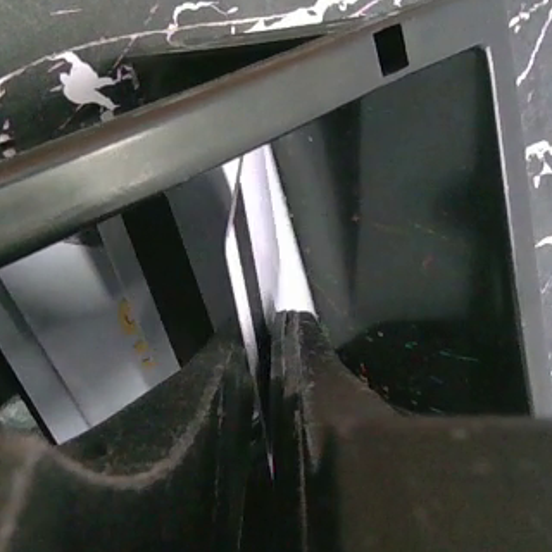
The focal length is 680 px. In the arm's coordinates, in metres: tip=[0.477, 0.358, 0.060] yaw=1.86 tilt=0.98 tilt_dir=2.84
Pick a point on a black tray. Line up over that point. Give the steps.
Black tray: pixel (266, 102)
Spot straight below the gripper: (172, 294)
Gap right in the picture ≈ -0.032 m (measured parallel to the ground, though from here the point appears right of the landing spot)
Gap up in the picture ≈ 0.043 m
Picture right, in the arm's axes = (cos(yaw), sin(yaw)) = (cos(1.86), sin(1.86)) = (-0.285, 0.958)
Picture up, in the arm's axes = (-sin(yaw), cos(yaw)) = (-0.958, -0.285)
Move = gap right · picture right + gap up · picture up = -0.032 · (-0.285, 0.958) + 0.043 · (-0.958, -0.285) = (-0.032, -0.043) m
Goal = tip + move = (0.477, 0.358) + (-0.032, -0.043) = (0.445, 0.315) m
Distance to move = √((-0.032)² + (-0.043)²) = 0.054 m
Lined up to begin with (within 0.02 m)? 0.054 ≥ 0.02, so no
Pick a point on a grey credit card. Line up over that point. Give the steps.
Grey credit card: pixel (76, 309)
Spot straight below the gripper: (172, 294)
Gap right in the picture ≈ -0.030 m
Gap up in the picture ≈ 0.002 m
Picture right, in the arm's axes = (cos(yaw), sin(yaw)) = (cos(1.86), sin(1.86)) = (-0.285, 0.958)
Picture up, in the arm's axes = (-sin(yaw), cos(yaw)) = (-0.958, -0.285)
Move = gap right · picture right + gap up · picture up = -0.030 · (-0.285, 0.958) + 0.002 · (-0.958, -0.285) = (0.007, -0.029) m
Goal = tip + move = (0.477, 0.358) + (0.007, -0.029) = (0.484, 0.329) m
Distance to move = √(0.007² + (-0.029)²) = 0.030 m
Lined up to begin with (within 0.02 m)? 0.030 ≥ 0.02, so no
